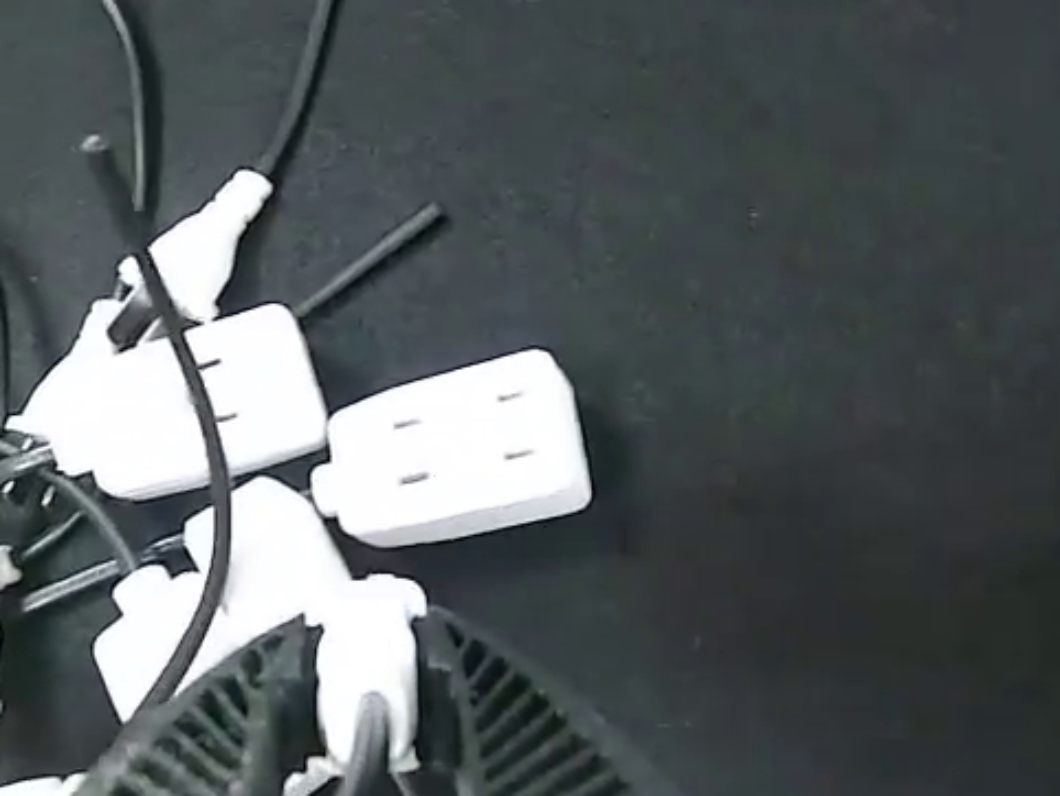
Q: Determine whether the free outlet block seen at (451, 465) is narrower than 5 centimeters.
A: yes
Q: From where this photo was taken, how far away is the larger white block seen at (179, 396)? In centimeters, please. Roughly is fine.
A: 21 centimeters
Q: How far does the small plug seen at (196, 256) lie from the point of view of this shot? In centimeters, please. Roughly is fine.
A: 23 centimeters
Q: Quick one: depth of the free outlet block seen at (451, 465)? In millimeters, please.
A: 191 millimeters
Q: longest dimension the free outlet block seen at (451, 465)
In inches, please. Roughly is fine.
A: 2 inches
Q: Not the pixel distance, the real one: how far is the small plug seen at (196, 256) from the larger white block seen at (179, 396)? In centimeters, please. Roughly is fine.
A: 4 centimeters
